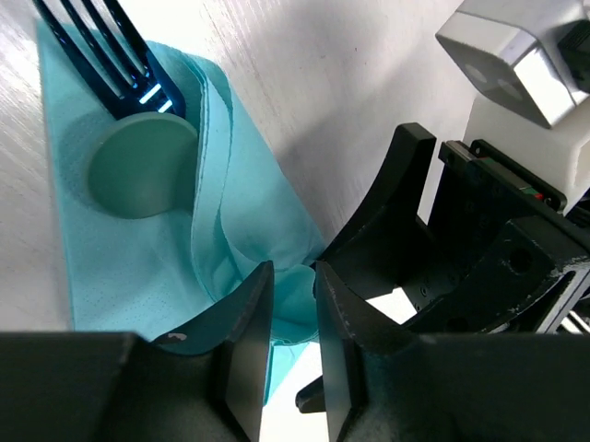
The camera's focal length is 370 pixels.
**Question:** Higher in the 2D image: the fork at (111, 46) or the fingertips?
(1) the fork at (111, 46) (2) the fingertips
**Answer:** 1

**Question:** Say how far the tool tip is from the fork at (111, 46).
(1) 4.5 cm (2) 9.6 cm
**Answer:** 2

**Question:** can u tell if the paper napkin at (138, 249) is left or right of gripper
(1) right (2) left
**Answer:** 2

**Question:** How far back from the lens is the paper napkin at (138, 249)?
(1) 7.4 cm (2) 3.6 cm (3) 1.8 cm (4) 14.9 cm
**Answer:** 4

